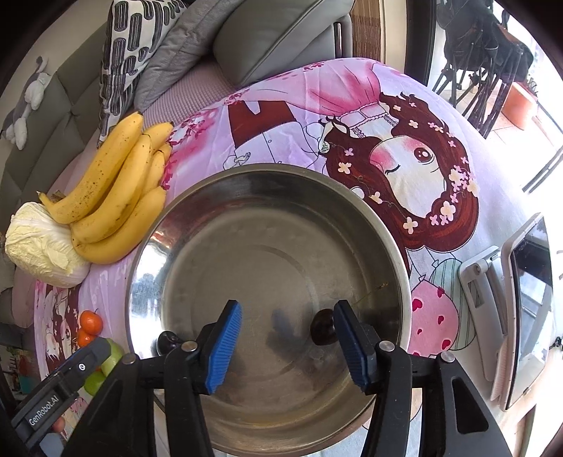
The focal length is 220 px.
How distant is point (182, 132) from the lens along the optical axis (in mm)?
279

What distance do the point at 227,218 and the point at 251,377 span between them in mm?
141

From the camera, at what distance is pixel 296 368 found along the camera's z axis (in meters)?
0.144

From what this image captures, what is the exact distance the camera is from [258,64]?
0.846 ft

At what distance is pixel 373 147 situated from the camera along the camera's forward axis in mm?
179

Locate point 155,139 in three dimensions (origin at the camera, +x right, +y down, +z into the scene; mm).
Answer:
(-161, -134, 207)

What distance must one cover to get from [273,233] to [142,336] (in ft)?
0.512

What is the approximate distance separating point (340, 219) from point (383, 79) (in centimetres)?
24.6

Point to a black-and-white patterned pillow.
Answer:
(123, 53)

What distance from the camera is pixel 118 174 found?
187 millimetres

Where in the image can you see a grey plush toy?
(28, 98)

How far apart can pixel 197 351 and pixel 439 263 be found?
169 millimetres

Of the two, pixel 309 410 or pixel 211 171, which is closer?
pixel 309 410

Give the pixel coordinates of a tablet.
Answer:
[528,309]

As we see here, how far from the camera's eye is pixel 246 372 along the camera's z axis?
15.1cm

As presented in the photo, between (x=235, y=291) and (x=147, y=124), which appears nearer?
(x=235, y=291)

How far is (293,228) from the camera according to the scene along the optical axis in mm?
178

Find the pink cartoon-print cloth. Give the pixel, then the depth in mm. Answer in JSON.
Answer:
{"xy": [352, 91], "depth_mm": 215}

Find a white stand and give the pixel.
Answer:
(482, 292)

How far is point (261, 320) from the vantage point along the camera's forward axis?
0.530 feet

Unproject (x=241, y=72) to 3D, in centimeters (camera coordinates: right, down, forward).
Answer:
(-7.4, -29.6, 27.1)
